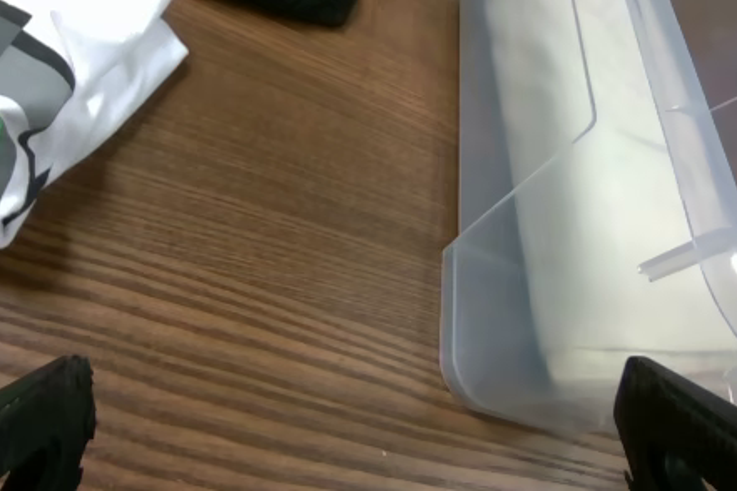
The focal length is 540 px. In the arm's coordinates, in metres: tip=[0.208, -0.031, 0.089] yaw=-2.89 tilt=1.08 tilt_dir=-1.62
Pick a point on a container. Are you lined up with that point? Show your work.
Container: pixel (676, 187)
Spot straight below the gripper: (197, 445)
Offset right in the image ≈ 0.084 m
Offset up in the image ≈ 0.055 m
Image right, in the arm's axes = (cos(yaw), sin(yaw)) = (cos(-2.89), sin(-2.89)) = (-0.969, -0.249)
Image up, in the arm's axes = (-sin(yaw), cos(yaw)) = (0.249, -0.969)
Move = offset right * image right + offset up * image up = 0.084 * (-0.969, -0.249) + 0.055 * (0.249, -0.969) = (-0.068, -0.074) m
Target = tip + move = (0.208, -0.031) + (-0.068, -0.074) = (0.140, -0.105) m
Length of the move = sqrt((-0.068)^2 + (-0.074)^2) = 0.100 m
Lined up (within 0.02 m)? 0.100 >= 0.02, so no
